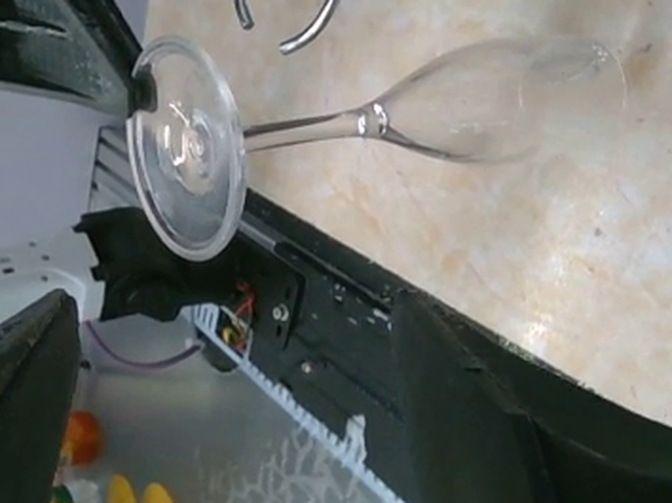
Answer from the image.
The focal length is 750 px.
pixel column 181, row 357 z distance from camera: 767mm
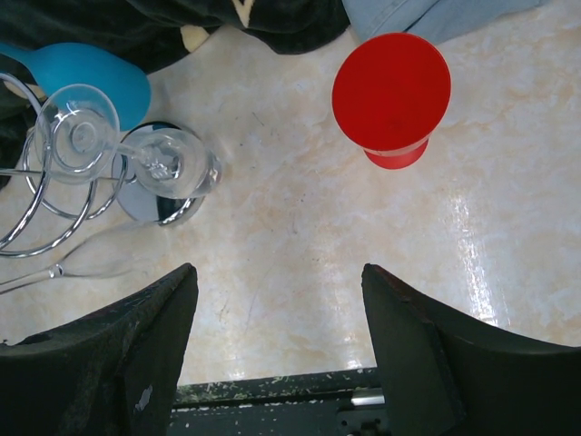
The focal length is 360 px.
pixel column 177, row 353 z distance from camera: 119mm
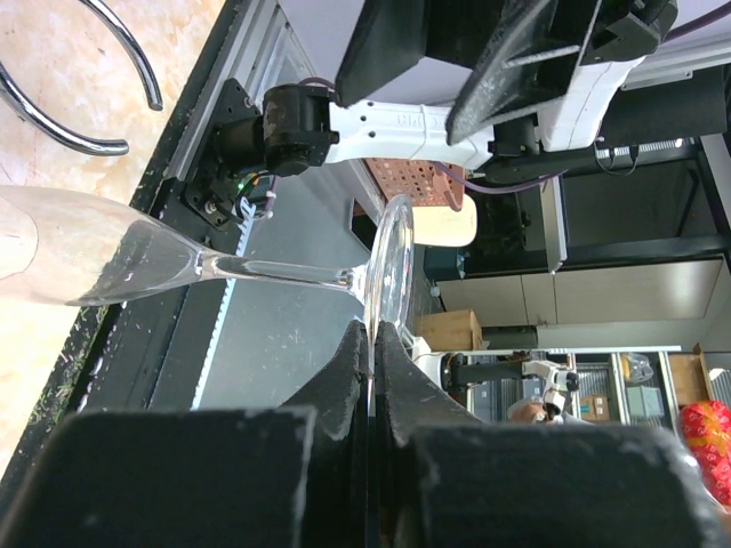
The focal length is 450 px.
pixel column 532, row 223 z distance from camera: 4262mm
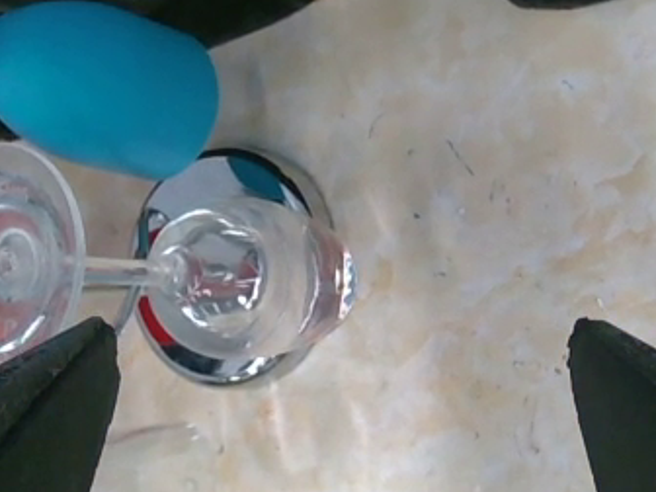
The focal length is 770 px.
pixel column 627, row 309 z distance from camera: 354mm
